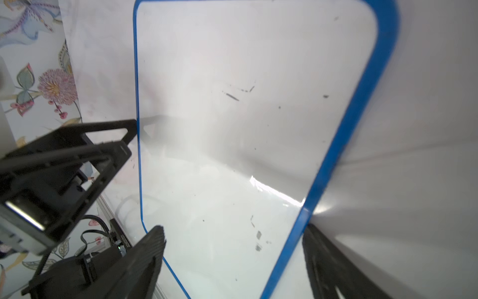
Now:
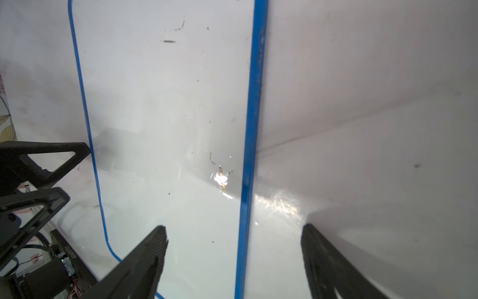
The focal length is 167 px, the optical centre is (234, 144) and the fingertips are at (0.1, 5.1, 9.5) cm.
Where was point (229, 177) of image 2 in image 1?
[291, 179]
